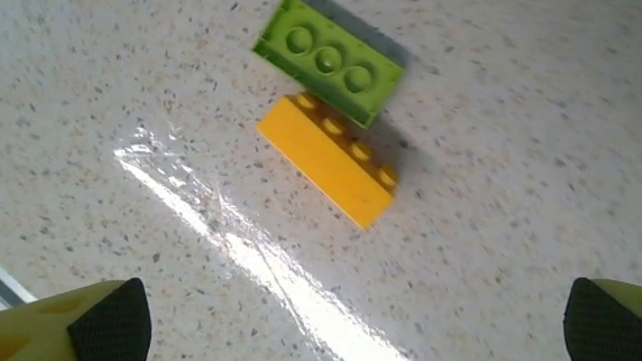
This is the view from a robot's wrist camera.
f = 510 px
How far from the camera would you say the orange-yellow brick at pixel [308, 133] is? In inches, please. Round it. 8 inches
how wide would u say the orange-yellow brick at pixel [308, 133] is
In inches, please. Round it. 1 inch
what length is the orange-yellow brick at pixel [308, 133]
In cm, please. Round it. 6 centimeters
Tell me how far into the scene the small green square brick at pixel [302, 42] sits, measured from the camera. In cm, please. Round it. 23 centimeters
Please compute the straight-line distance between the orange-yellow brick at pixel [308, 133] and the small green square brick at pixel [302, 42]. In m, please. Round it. 0.05 meters
